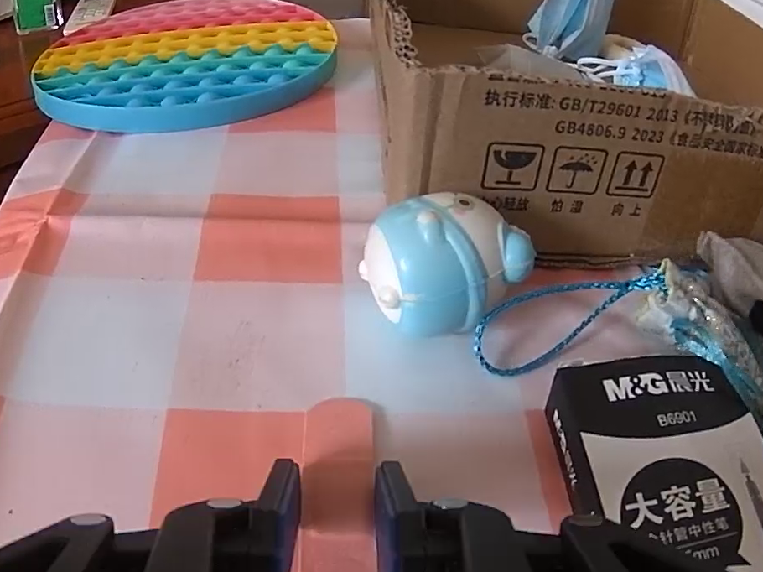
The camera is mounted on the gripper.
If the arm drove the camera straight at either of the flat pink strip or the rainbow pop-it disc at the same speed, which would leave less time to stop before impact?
the flat pink strip
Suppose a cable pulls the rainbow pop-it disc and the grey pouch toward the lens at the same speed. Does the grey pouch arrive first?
yes
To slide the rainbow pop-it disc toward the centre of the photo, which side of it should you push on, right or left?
left
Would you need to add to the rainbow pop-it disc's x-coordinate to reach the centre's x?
yes
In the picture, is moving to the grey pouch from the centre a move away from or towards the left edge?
away from
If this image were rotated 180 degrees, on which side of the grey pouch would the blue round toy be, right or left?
right
